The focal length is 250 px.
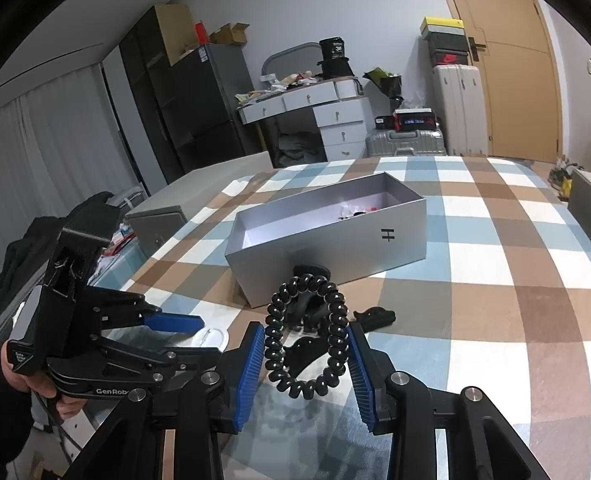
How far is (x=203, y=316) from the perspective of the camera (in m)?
0.249

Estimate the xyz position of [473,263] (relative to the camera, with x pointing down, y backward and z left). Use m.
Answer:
(0.019, -0.202, -0.173)

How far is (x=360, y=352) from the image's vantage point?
0.293 feet

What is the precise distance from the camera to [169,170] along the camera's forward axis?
2641mm

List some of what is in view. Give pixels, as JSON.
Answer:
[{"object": "black spiral hair tie", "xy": [307, 340]}]

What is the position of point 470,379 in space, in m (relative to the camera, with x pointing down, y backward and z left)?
(0.088, -0.117, -0.114)

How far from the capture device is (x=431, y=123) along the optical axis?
1173 mm

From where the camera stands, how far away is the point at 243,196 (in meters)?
0.562

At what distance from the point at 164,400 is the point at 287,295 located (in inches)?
3.13

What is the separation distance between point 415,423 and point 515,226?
303 millimetres

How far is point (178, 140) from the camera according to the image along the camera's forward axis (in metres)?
2.314

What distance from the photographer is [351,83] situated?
147.3cm

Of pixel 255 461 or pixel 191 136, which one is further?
pixel 191 136

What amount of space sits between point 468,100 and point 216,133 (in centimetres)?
196.9

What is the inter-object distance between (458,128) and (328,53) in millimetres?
990

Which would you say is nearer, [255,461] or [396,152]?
[255,461]

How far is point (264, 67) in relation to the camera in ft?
6.264
